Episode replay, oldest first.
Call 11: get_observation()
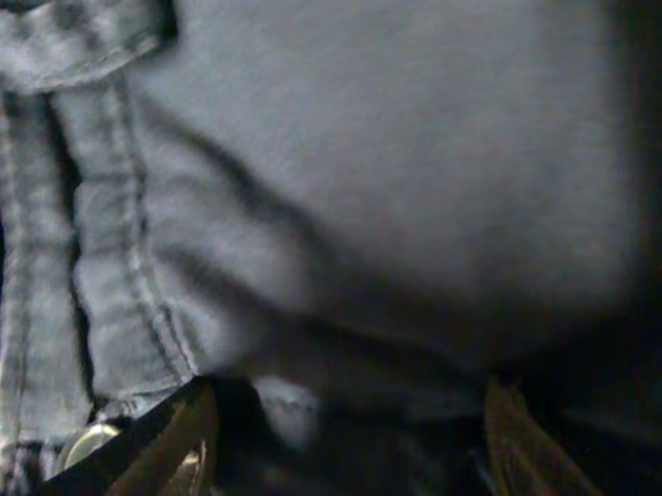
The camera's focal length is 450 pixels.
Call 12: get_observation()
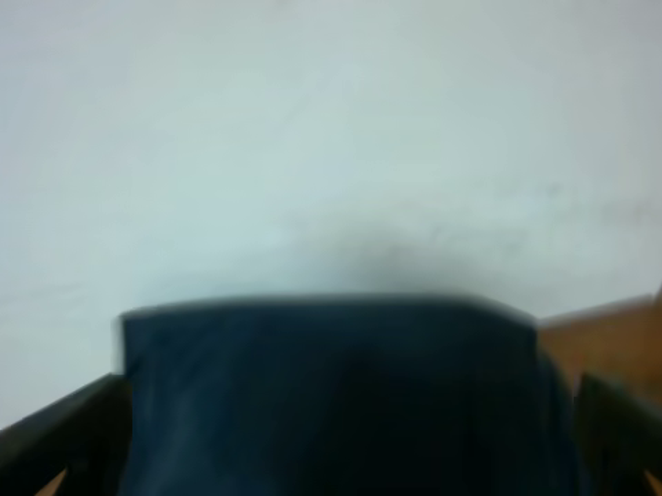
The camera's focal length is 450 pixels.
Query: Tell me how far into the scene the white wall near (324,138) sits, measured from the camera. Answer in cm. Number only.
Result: 27.1
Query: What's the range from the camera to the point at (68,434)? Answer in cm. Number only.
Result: 7.8
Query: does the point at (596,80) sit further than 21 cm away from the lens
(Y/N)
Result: Y.
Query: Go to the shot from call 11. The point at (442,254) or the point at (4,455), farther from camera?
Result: point at (4,455)
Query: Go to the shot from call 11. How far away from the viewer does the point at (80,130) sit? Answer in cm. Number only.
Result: 10.2
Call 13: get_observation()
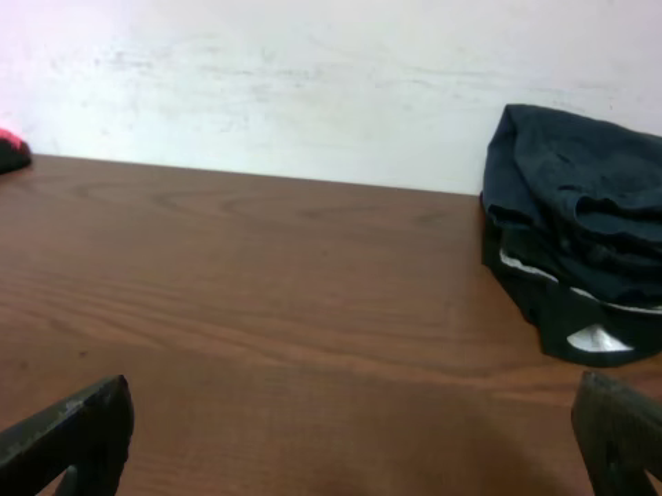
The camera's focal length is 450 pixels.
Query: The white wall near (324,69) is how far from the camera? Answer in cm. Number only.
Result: 54.9
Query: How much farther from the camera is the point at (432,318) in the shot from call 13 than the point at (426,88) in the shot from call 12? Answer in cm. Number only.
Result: 11.0
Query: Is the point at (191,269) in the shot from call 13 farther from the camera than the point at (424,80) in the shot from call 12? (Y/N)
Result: Y.
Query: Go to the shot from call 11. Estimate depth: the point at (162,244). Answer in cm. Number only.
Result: 9.8
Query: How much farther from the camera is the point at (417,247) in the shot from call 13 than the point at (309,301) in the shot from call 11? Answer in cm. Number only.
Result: 38.8
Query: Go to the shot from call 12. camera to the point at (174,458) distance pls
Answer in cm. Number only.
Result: 27.4
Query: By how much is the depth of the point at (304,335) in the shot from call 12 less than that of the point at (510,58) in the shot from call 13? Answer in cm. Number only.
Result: 18.0
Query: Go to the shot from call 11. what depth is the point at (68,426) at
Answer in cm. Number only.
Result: 10.9
